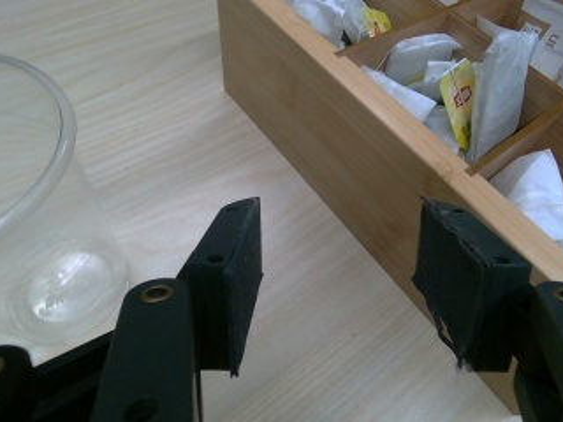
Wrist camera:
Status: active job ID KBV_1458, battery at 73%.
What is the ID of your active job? KBV_1458
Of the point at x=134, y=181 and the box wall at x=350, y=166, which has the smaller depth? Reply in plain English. I'd say the box wall at x=350, y=166.
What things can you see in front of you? I can see a clear cup, a wooden box with compartments holding small packets, and my black gripper fingers over a light wooden surface.
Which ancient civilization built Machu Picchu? The Inca.
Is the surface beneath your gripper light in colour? Yes, it is light.
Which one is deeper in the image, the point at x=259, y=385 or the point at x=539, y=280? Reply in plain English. The point at x=259, y=385, it's more distant.
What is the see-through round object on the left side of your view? A clear cup.
